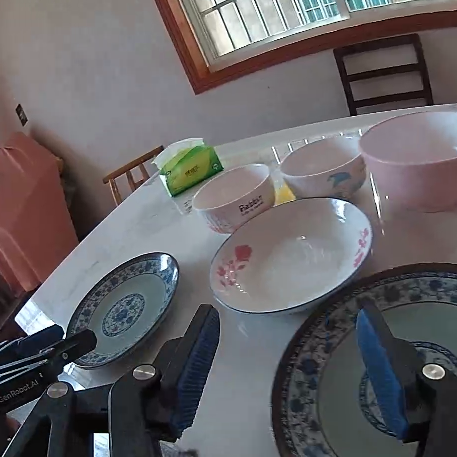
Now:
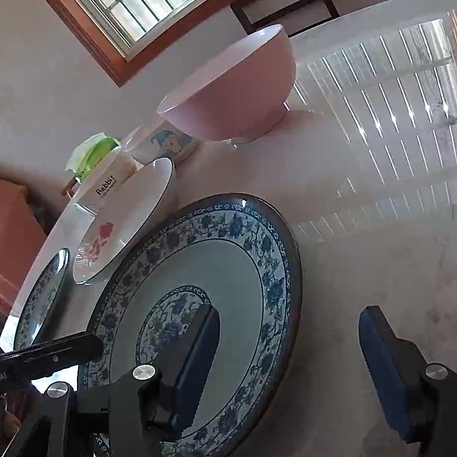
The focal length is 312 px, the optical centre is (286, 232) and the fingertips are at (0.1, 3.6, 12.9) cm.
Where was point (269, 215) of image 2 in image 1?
out of view
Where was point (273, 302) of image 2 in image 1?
out of view
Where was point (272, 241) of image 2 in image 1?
out of view
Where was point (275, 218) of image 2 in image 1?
out of view
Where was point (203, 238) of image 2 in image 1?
[430, 299]
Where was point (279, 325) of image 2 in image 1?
out of view
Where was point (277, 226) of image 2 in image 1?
out of view
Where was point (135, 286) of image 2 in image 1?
[341, 332]
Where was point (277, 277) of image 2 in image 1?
out of view
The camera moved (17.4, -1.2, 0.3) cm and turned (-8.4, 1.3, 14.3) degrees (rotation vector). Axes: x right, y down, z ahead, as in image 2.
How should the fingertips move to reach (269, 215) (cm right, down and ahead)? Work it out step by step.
Match in image 1: out of view, so can't triangulate
Depth ≈ 17.3 cm
Right of the camera = (x − centre x) × depth / focal length = (269 − 286) × 17.3 / 312 = -0.9 cm
Down from the camera = (y − centre y) × depth / focal length = (215 − 232) × 17.3 / 312 = -0.9 cm
Offset = (right, down, depth) − fingertips = (-0.9, -0.9, 17.3) − (0.1, 3.6, 12.9) = (-1.0, -4.5, 4.4) cm
Between the fingers? no
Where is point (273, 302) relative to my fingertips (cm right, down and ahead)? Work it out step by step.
Match in image 1: out of view, so can't triangulate
Depth ≈ 14.5 cm
Right of the camera = (x − centre x) × depth / focal length = (273 − 286) × 14.5 / 312 = -0.6 cm
Down from the camera = (y − centre y) × depth / focal length = (302 − 232) × 14.5 / 312 = 3.3 cm
Offset = (right, down, depth) − fingertips = (-0.6, 3.3, 14.5) − (0.1, 3.6, 12.9) = (-0.7, -0.3, 1.6) cm
Between the fingers? no
